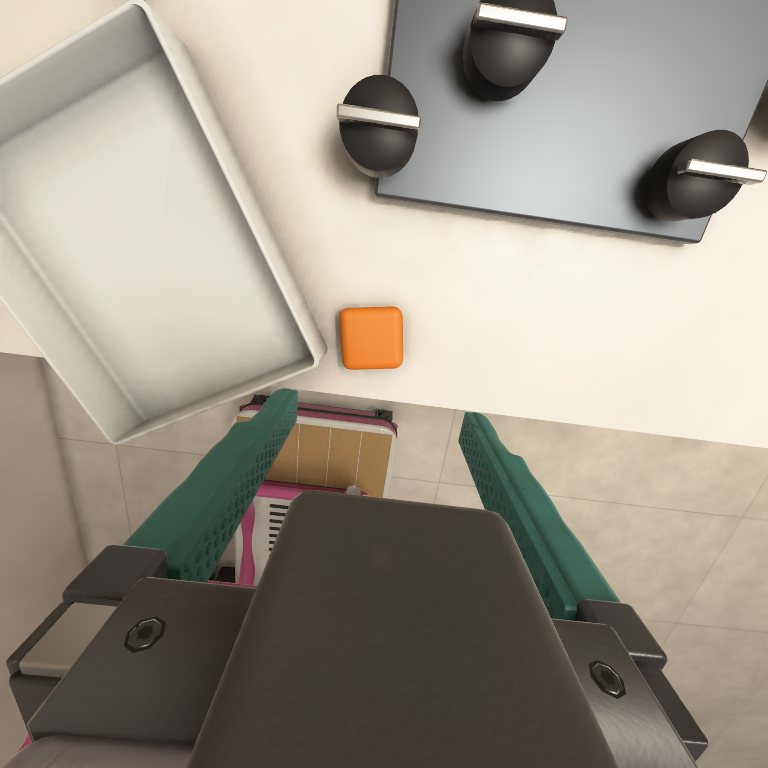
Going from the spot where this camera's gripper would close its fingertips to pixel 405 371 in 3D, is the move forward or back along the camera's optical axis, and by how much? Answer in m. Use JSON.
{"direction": "forward", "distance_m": 0.178}

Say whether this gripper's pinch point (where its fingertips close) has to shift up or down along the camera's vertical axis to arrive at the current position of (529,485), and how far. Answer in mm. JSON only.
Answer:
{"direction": "down", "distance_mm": 18}

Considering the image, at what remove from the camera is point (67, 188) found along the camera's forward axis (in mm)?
288

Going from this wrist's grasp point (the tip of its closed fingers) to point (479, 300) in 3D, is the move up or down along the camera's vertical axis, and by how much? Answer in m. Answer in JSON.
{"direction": "up", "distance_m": 0.095}

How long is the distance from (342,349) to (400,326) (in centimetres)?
5.9

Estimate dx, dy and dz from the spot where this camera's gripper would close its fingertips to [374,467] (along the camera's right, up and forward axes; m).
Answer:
(-0.027, -0.240, 0.875)

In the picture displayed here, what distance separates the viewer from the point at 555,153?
0.267 meters

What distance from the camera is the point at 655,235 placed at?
0.941 feet

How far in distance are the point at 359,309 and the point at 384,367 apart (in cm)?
6.0

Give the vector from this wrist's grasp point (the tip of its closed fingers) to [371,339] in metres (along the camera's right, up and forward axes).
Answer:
(-0.010, 0.057, 0.149)

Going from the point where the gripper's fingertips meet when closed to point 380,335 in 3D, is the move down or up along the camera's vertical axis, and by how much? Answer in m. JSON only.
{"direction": "up", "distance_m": 0.061}

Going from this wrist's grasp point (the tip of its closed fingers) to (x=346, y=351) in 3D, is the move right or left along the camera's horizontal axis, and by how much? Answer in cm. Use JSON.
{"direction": "left", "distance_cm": 3.4}

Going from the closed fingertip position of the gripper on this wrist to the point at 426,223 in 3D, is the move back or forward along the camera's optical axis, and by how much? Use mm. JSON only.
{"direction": "forward", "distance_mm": 130}

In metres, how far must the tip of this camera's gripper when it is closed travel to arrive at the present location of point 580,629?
0.119

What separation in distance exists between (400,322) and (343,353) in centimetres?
6.1

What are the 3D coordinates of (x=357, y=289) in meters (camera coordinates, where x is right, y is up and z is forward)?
(-0.025, 0.088, 0.318)

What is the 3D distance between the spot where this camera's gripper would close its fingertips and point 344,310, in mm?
170

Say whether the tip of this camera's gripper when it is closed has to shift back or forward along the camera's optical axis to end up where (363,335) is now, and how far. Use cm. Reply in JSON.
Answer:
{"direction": "forward", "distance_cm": 14.7}

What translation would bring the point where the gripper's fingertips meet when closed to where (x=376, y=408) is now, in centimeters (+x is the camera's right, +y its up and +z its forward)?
(-2.4, -6.9, 101.5)

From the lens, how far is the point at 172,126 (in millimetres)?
272
